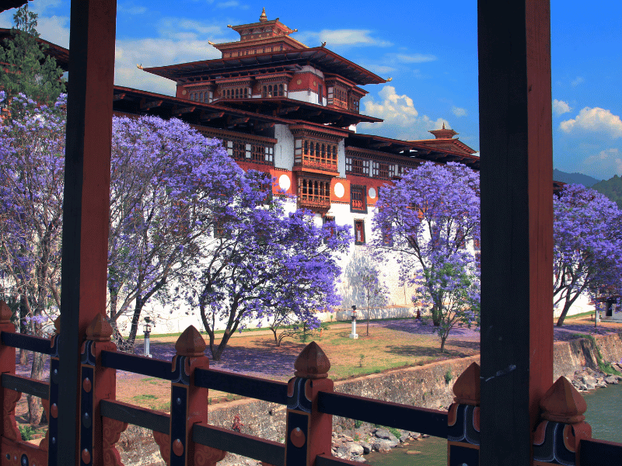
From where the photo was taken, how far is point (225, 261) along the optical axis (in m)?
16.4

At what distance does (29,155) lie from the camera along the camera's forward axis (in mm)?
12215

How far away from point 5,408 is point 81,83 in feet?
6.99

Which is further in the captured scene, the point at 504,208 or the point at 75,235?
the point at 75,235

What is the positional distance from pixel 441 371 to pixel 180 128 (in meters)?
10.4

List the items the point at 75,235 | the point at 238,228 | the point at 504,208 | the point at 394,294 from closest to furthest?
the point at 504,208 < the point at 75,235 < the point at 238,228 < the point at 394,294

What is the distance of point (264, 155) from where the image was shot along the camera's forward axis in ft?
83.0

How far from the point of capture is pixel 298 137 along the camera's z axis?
26.3 m

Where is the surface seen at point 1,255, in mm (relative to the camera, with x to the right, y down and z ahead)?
(-6438, 477, 12560)

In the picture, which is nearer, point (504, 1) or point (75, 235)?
point (504, 1)

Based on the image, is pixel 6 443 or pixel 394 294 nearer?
pixel 6 443

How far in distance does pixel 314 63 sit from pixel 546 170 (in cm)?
3136

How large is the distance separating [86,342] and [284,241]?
536 inches

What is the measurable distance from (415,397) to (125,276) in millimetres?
9018

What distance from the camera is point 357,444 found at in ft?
50.5

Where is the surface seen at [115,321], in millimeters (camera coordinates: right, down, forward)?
(-4187, 1889, 13032)

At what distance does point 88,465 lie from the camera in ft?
10.5

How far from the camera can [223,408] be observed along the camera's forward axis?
42.1 feet

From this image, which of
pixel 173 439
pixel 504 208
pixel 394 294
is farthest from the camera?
pixel 394 294

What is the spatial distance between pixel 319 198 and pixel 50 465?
23820mm

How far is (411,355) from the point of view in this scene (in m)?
19.8

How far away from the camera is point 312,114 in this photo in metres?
28.4

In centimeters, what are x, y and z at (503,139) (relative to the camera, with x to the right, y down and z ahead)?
(61, -30, 198)
